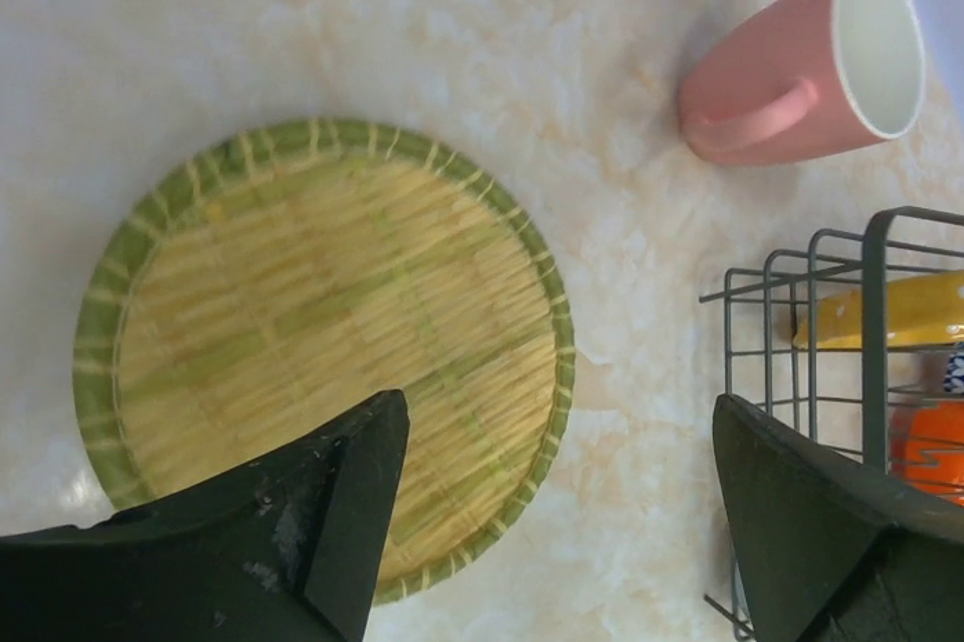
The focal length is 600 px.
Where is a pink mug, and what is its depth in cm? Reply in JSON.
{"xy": [803, 90], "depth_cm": 25.9}
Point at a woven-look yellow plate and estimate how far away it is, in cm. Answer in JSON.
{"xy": [328, 269], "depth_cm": 21.7}
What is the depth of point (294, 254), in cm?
20.9
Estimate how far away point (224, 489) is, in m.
0.084
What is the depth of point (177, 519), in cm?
7.0
